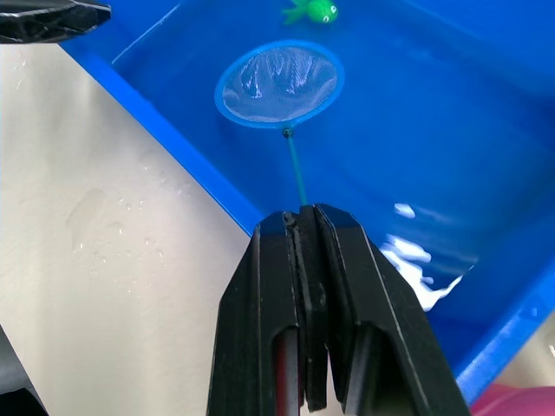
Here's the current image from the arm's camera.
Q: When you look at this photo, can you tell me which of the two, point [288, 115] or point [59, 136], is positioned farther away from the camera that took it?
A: Point [59, 136].
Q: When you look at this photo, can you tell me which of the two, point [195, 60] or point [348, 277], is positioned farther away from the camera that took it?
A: Point [195, 60].
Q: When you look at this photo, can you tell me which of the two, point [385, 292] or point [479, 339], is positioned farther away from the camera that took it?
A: Point [479, 339].
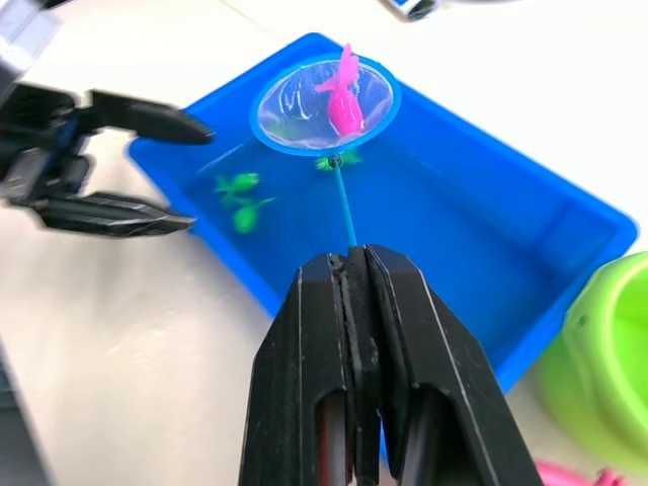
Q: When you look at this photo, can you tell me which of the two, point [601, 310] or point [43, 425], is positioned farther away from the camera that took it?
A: Point [43, 425].
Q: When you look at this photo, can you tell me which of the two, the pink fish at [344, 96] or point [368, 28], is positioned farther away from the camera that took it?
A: Point [368, 28].
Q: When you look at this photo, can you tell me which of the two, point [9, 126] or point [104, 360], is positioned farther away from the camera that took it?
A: Point [104, 360].
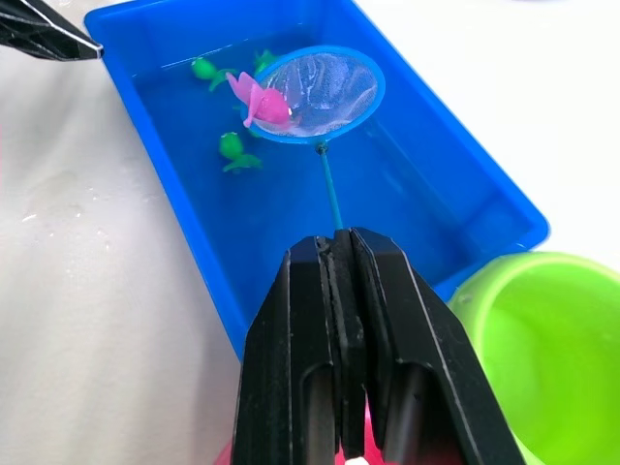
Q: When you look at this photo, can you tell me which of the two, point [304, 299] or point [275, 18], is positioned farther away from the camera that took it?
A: Point [275, 18].
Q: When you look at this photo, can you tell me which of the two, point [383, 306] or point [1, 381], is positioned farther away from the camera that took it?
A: Point [1, 381].
